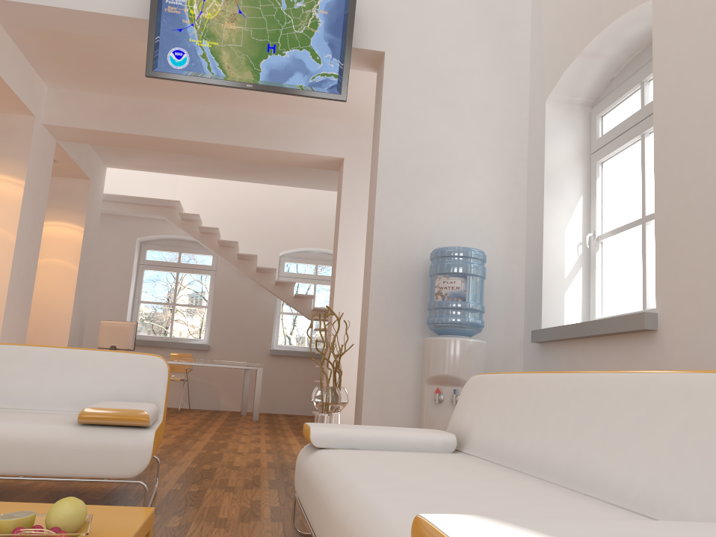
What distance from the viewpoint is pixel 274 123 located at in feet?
23.7

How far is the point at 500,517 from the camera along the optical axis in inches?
35.3

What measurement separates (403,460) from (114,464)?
3.94 ft

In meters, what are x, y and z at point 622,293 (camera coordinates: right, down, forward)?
(1.81, 0.17, 4.52)

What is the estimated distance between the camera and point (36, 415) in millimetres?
2858

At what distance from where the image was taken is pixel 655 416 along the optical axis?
141 centimetres

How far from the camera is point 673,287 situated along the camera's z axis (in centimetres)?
300

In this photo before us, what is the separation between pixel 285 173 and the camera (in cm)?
932

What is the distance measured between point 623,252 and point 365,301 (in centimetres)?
182

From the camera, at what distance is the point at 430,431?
7.93ft

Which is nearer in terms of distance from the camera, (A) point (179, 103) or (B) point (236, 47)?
(B) point (236, 47)

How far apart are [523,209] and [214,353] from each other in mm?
6958

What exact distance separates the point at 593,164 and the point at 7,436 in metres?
3.83

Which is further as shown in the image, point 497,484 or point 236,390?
point 236,390

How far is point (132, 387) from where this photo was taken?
3.17 metres

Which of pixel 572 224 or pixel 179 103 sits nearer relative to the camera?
pixel 572 224

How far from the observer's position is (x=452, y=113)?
488cm

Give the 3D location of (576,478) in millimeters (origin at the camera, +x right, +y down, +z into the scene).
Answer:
(526, 505, 1594)

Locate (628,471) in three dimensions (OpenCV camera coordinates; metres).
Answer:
(0.58, 0.43, 1.42)

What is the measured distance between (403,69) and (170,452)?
3271 millimetres

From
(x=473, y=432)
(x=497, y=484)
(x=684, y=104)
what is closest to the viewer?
(x=497, y=484)

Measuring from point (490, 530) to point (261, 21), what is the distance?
437 cm

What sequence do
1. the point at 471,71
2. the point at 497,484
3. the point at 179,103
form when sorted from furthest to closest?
the point at 179,103, the point at 471,71, the point at 497,484
